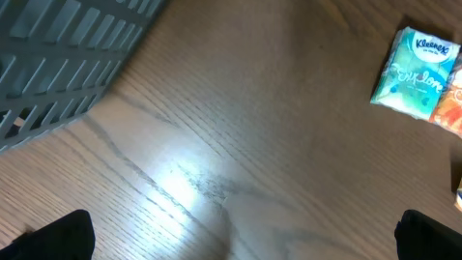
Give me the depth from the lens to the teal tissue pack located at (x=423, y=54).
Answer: 11.1in, roughly.
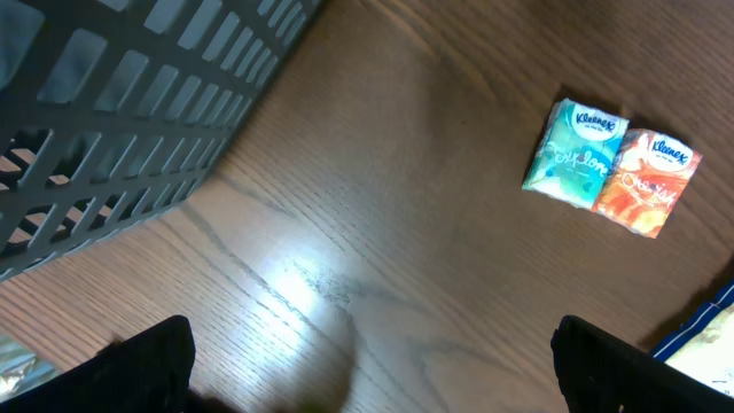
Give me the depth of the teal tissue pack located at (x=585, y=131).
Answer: 11.1in, roughly.
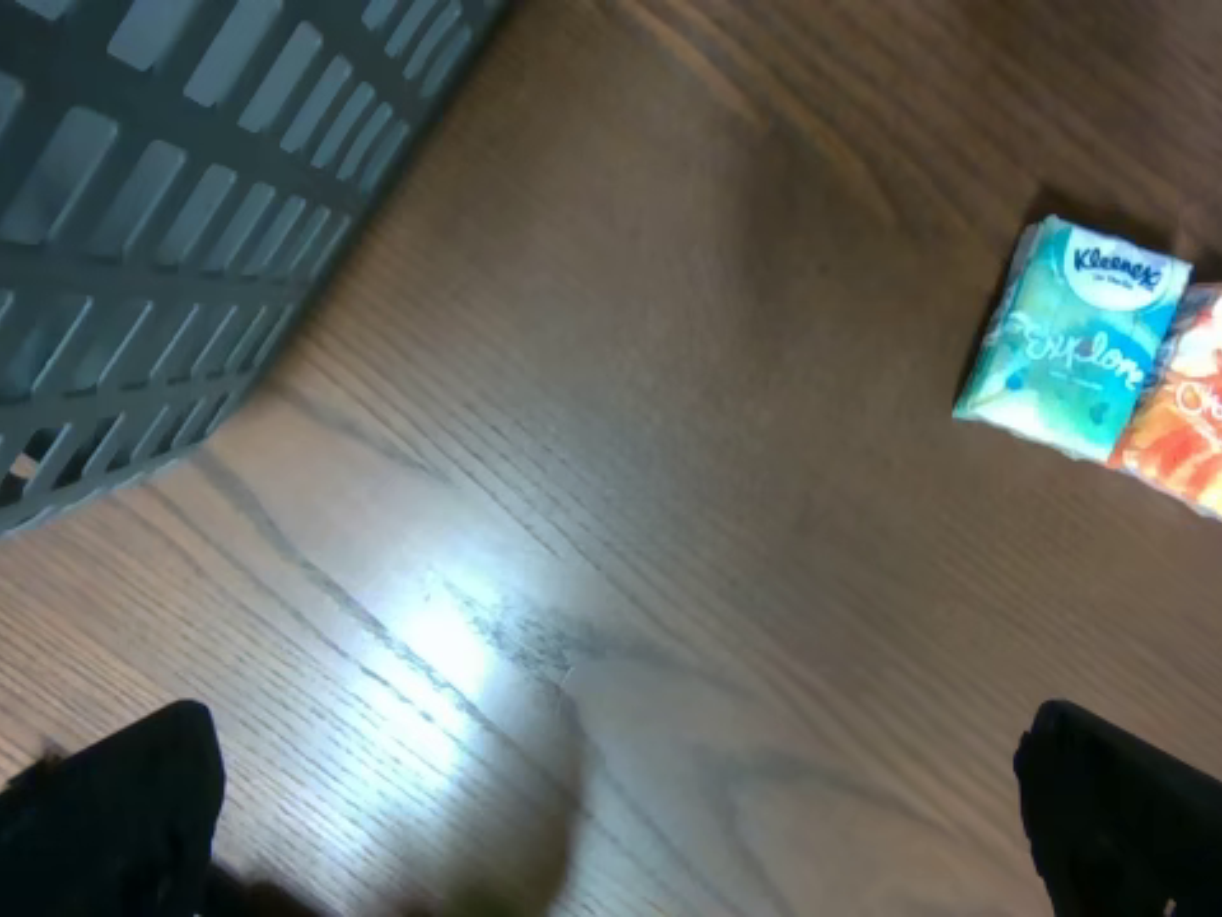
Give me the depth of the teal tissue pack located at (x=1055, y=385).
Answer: 11.2in, roughly.
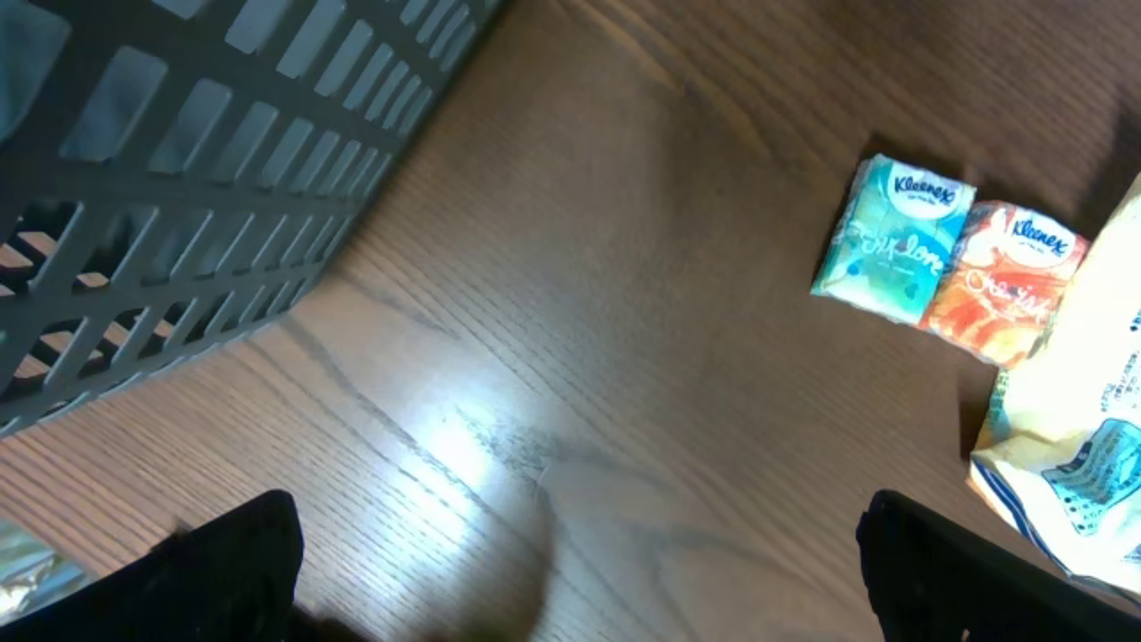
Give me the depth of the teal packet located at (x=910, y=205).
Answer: 11.1in, roughly.
